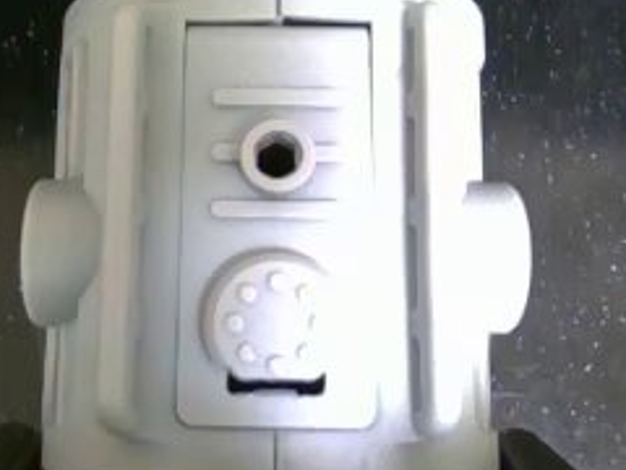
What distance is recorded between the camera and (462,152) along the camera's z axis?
0.083m

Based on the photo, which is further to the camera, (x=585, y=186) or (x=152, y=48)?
(x=585, y=186)

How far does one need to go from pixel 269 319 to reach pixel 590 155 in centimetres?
10.1

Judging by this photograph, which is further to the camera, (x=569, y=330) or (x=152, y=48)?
(x=569, y=330)

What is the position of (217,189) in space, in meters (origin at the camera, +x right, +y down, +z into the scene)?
(-0.009, -0.004, 0.078)

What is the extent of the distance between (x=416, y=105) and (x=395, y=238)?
1.3cm

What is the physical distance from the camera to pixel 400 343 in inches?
3.07

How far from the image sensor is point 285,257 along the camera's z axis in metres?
0.076

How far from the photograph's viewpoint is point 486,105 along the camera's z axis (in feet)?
0.516

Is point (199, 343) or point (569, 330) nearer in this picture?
point (199, 343)

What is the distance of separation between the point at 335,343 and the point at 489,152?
0.089m

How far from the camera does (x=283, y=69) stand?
0.080 metres

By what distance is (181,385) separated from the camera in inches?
2.94

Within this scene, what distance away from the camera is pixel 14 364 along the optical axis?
13.7 cm

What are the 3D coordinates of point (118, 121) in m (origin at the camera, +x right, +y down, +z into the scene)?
(-0.018, -0.011, 0.078)

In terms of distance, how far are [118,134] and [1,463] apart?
1.29 inches

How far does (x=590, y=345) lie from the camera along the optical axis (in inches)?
5.96

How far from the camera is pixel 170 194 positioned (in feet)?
0.255

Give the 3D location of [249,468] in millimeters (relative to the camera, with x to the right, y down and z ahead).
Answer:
(-6, 20, 74)
